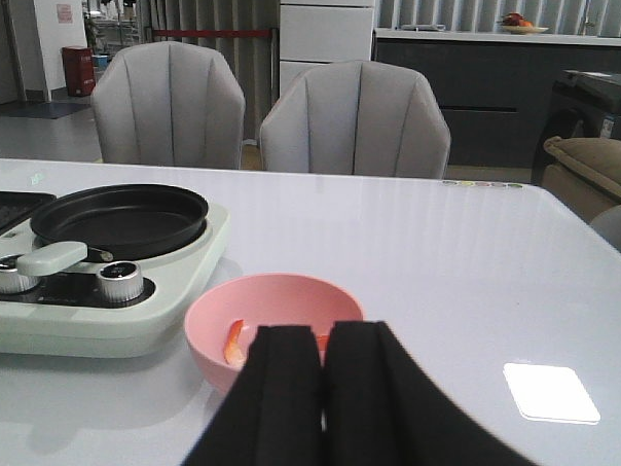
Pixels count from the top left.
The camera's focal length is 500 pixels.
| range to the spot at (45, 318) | 0.37 meters |
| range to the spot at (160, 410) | 0.37 meters |
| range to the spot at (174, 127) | 1.77 meters |
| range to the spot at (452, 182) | 0.89 meters |
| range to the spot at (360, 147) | 1.34 meters |
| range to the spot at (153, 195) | 0.57 meters |
